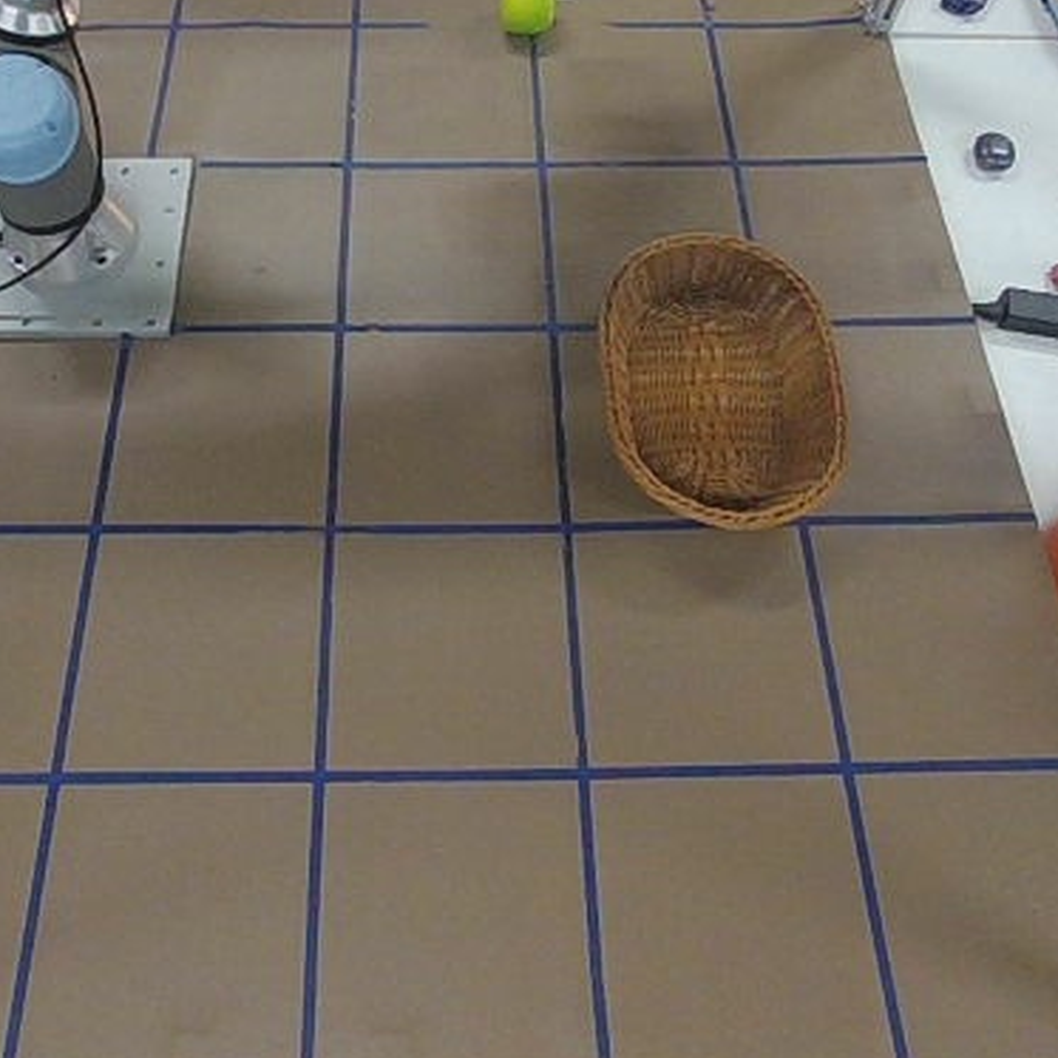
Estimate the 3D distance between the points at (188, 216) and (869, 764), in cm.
93.4
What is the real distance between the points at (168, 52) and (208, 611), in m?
0.772
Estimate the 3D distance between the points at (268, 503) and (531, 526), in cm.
27.2
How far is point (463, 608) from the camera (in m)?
1.026
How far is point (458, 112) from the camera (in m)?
1.346
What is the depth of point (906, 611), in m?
1.014
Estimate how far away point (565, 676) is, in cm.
98.6
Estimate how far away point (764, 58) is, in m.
1.389
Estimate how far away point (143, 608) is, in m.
1.027
